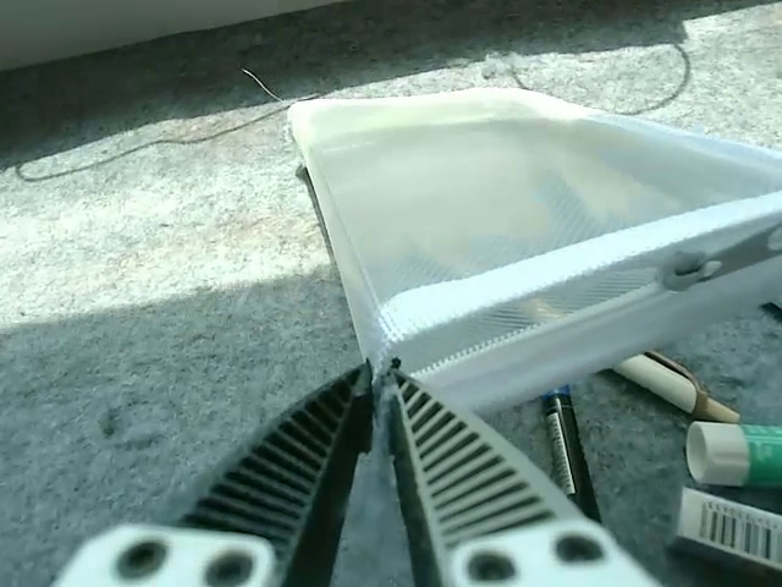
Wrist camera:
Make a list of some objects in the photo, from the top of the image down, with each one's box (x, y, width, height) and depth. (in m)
beige pen: [613, 352, 126, 71], 0.197 m
black marker pen: [543, 385, 58, 137], 0.187 m
green and white glue stick: [687, 422, 95, 65], 0.172 m
small white box: [673, 489, 109, 83], 0.163 m

